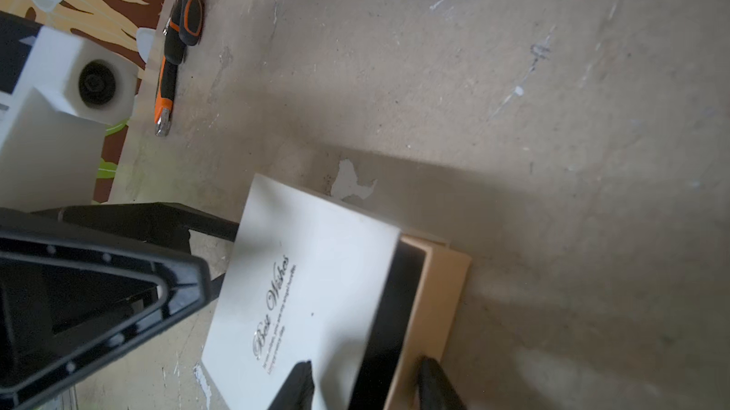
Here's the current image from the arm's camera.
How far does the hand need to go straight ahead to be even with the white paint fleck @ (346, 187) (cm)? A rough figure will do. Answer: About 8 centimetres
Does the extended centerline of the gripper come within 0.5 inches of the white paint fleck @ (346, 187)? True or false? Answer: False
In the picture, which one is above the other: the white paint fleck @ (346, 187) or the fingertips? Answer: The white paint fleck @ (346, 187)
